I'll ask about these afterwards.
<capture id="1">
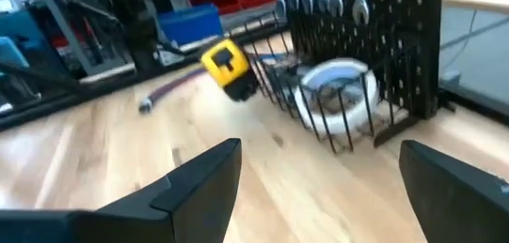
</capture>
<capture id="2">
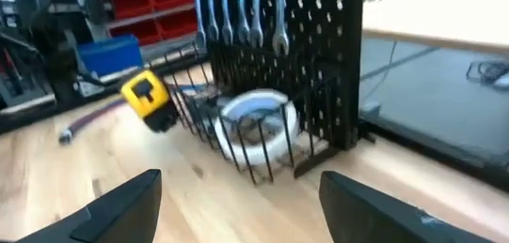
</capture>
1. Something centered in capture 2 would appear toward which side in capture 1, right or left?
Right.
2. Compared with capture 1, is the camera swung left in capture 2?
No.
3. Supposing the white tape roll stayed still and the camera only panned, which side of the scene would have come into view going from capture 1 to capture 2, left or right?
Right.
